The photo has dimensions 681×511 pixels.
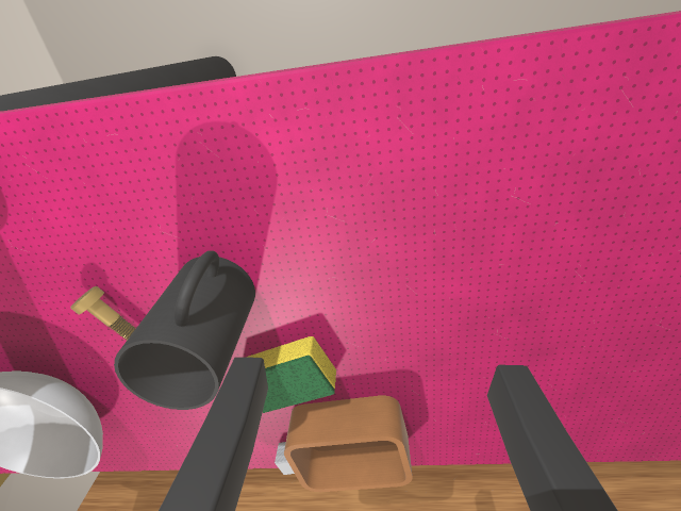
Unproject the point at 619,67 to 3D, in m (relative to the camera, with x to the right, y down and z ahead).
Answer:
(0.193, -0.130, 0.251)

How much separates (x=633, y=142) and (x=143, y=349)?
426mm

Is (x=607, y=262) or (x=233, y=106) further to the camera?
(x=607, y=262)

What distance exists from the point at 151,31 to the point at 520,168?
3.181ft

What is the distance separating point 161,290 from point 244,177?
0.534ft

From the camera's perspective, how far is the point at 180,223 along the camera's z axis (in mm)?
335

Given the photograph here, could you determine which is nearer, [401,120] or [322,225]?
[401,120]

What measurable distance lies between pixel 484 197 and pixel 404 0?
741mm

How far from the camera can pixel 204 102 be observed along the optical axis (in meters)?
0.278

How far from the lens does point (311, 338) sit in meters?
0.397

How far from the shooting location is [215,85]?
0.271 meters

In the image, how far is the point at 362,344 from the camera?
1.327 ft

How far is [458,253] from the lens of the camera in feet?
1.104

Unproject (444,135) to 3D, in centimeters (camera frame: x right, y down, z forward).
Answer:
(8.0, -9.3, 28.1)

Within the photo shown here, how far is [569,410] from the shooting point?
1.462 feet

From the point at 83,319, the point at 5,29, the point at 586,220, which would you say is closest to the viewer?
the point at 586,220

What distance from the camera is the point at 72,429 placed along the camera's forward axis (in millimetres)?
507
